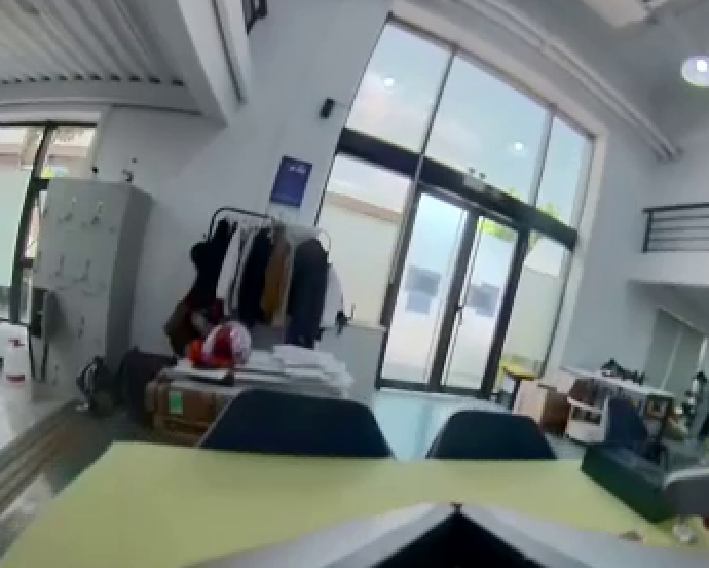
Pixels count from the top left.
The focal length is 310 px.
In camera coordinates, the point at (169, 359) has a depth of 9.2 ft.
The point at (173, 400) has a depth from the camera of 5.8 ft.
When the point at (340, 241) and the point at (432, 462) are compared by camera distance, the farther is the point at (340, 241).
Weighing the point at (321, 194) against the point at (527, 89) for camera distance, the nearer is the point at (321, 194).
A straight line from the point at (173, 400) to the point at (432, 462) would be 5.8 ft long.
